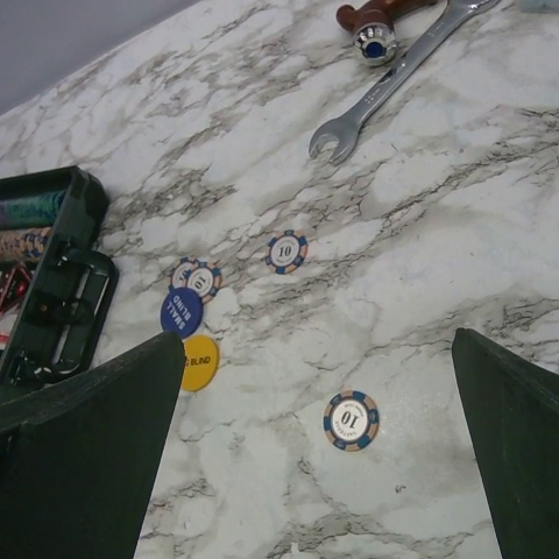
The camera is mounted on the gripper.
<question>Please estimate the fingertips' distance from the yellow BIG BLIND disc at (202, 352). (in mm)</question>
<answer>Close to 267 millimeters.</answer>
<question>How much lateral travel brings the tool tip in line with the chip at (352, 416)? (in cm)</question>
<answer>That's 1.7 centimeters right.</answer>
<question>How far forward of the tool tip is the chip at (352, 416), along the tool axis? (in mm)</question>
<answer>About 50 millimeters.</answer>
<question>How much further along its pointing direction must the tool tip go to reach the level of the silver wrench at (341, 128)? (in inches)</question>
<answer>11.1 inches.</answer>
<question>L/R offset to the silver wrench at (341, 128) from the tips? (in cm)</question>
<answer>It's 1.3 centimeters right.</answer>
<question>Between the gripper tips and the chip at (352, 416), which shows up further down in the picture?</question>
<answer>The chip at (352, 416) is further down in the picture.</answer>
